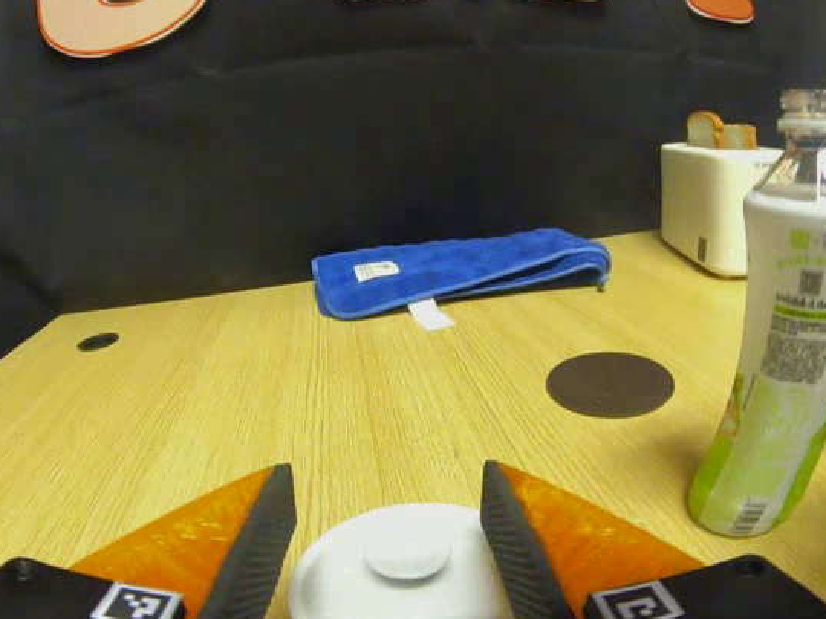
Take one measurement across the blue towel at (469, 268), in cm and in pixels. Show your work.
Physical size ≈ 35.5 cm
Endpoints: (315, 289), (607, 251)
Size in pixels = √((607 − 315)² + (289 − 251)²) = 294 px
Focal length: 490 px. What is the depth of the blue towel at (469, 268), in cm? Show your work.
Depth = focal length × physical size ÷ size in pixels = 490 × 35.5 ÷ 294 = 59.2 cm
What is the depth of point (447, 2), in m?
0.518
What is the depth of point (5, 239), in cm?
55.7
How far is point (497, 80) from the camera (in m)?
0.564
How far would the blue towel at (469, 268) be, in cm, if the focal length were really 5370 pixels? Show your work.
Depth = focal length × physical size ÷ size in pixels = 5370 × 35.5 ÷ 294 = 648.4 cm
